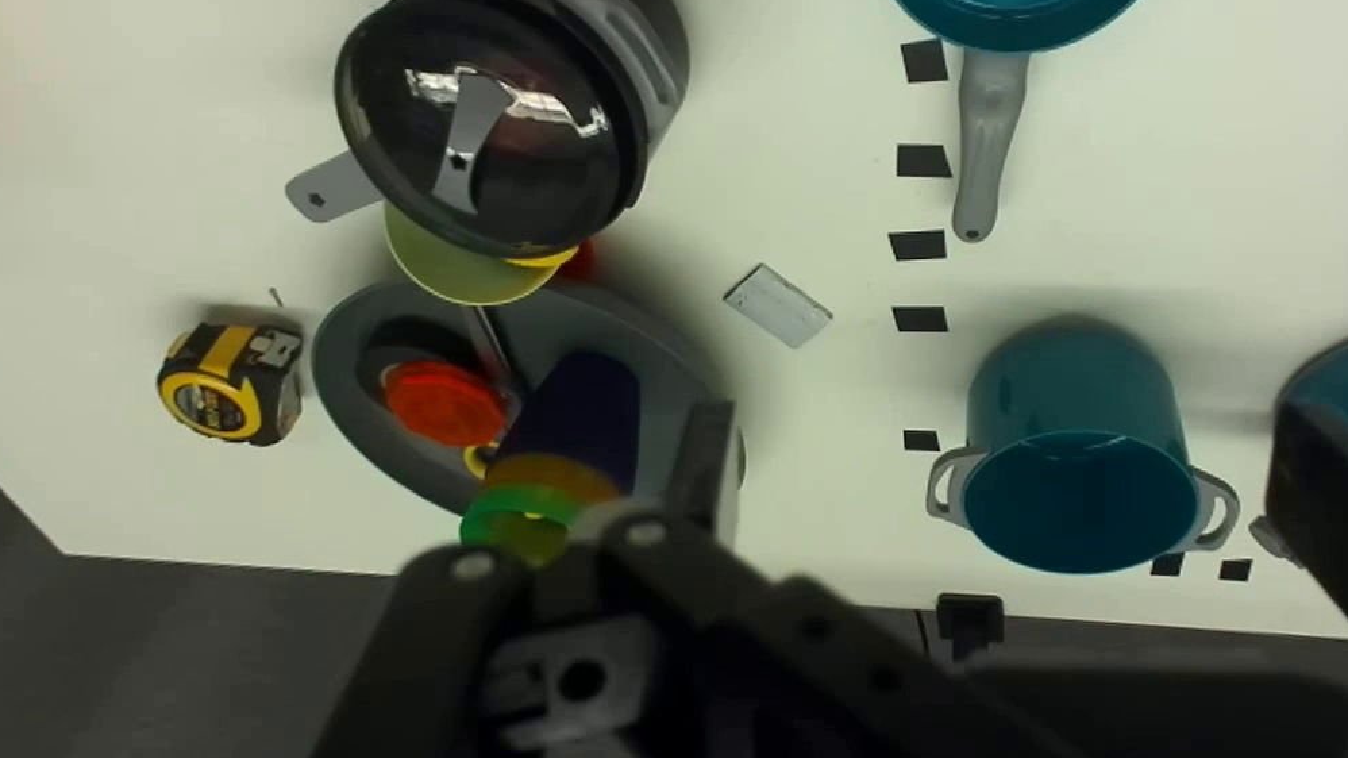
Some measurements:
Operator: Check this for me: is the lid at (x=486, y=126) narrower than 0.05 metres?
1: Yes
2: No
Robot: 2
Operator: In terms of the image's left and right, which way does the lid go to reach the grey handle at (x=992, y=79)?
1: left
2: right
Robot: 2
